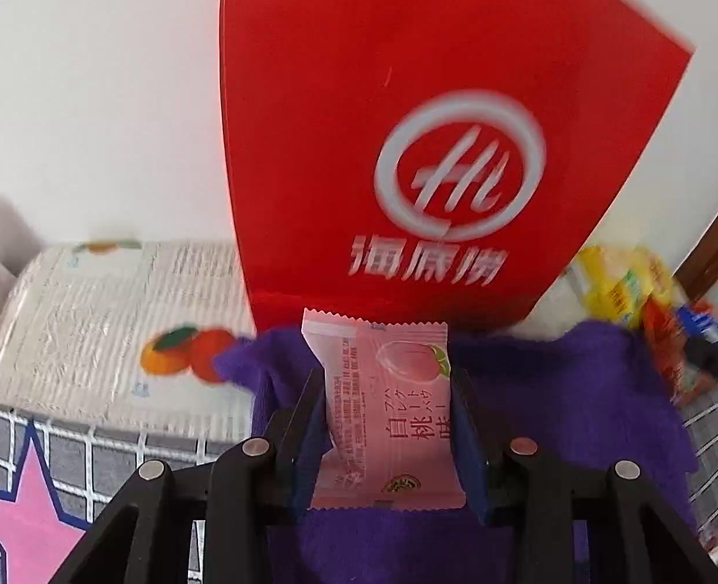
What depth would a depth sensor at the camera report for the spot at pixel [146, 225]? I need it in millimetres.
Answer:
299
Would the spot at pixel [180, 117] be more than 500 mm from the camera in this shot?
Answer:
Nope
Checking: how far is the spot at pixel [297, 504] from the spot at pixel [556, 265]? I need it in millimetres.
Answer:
226
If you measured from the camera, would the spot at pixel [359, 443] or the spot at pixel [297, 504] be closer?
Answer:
spot at pixel [297, 504]
